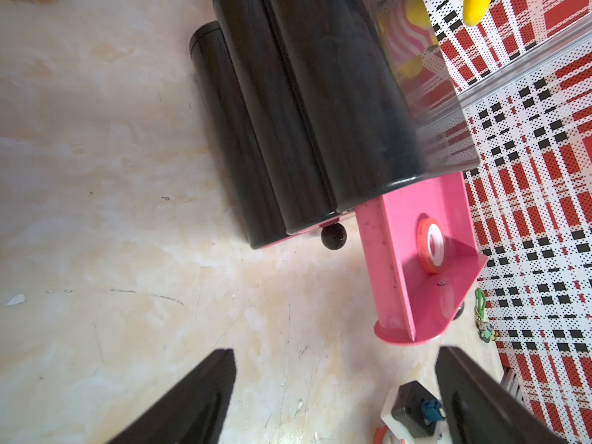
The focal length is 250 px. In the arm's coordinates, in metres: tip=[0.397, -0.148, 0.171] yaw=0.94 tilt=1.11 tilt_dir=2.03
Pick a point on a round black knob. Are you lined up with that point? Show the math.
Round black knob: pixel (332, 232)
Going straight down, the gripper lands at: (199, 353)
Offset right in the image ≈ 0.107 m
Offset up in the image ≈ 0.115 m
Image right, in the arm's axes = (cos(yaw), sin(yaw)) = (cos(0.94), sin(0.94)) = (0.590, 0.808)
Image up, in the arm's axes = (-sin(yaw), cos(yaw)) = (-0.808, 0.590)
Move = offset right * image right + offset up * image up = 0.107 * (0.590, 0.808) + 0.115 * (-0.808, 0.590) = (-0.030, 0.154) m
New position = tip + move = (0.397, -0.148) + (-0.030, 0.154) = (0.367, 0.006) m
Length of the move = sqrt((-0.030)^2 + 0.154^2) = 0.157 m
Lined up (within 0.02 m)? 0.157 >= 0.02, so no
